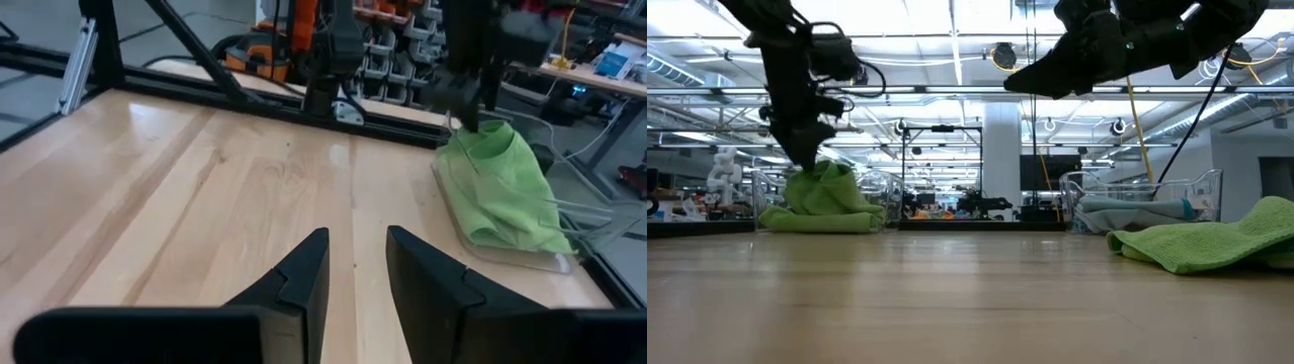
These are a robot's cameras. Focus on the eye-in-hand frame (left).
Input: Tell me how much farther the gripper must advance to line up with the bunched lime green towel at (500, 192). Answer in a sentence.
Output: In the pointing direction, the distance still to close between the jaws and the bunched lime green towel at (500, 192) is 265 mm.
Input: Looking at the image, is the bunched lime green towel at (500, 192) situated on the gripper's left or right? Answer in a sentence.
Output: Relative to the end effector, the bunched lime green towel at (500, 192) falls on the right.
